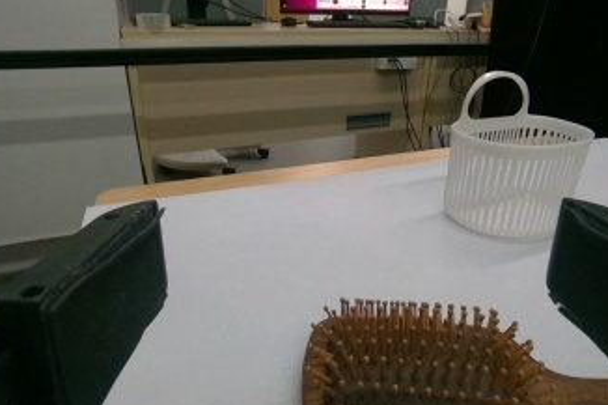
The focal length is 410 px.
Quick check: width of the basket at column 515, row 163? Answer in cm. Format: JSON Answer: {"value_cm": 12}
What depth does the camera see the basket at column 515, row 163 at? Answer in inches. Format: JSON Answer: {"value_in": 14}
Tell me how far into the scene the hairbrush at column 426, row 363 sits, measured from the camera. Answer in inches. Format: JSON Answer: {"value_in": 9}
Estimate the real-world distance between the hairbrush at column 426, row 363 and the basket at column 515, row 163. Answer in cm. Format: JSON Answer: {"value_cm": 20}
